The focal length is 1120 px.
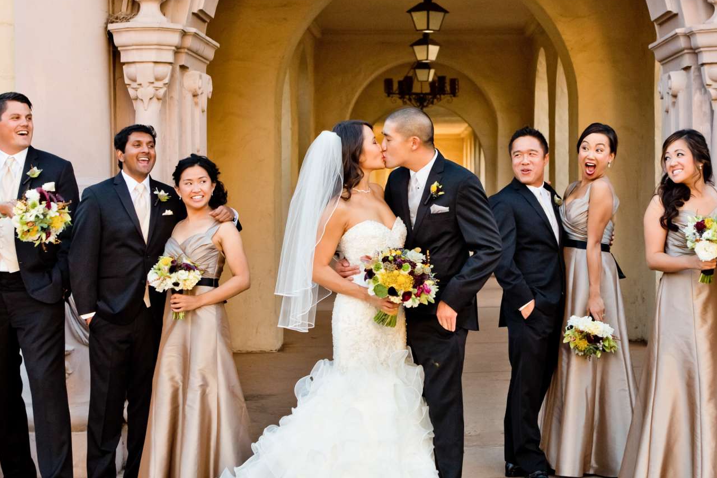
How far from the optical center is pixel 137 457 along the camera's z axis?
21.0 feet

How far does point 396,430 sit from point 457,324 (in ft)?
1.90

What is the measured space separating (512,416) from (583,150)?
1650mm

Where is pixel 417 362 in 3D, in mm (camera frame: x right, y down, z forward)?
(291, 609, 5558)

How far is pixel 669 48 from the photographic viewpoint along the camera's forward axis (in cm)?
821

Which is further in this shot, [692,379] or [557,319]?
[557,319]

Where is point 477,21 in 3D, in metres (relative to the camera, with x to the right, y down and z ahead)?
(2.11, -3.84, 19.62)

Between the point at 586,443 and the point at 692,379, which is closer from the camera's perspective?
the point at 692,379

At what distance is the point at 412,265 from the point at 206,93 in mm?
3749

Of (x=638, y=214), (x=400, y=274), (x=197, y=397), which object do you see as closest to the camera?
(x=400, y=274)

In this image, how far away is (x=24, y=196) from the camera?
6.06m

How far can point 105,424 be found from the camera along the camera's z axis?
20.4ft

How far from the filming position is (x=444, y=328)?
538 centimetres

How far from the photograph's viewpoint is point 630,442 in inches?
228

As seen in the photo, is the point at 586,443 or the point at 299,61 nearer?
the point at 586,443

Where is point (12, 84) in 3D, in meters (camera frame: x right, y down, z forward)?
(-2.57, -1.15, 8.55)

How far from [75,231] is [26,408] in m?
1.68

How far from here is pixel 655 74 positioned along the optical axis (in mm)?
12402

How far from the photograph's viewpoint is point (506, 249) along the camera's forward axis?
655cm

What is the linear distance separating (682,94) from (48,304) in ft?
15.5

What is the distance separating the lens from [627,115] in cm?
1240

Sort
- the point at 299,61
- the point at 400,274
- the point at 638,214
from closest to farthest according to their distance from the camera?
the point at 400,274 < the point at 638,214 < the point at 299,61

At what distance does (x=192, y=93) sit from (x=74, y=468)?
277 cm
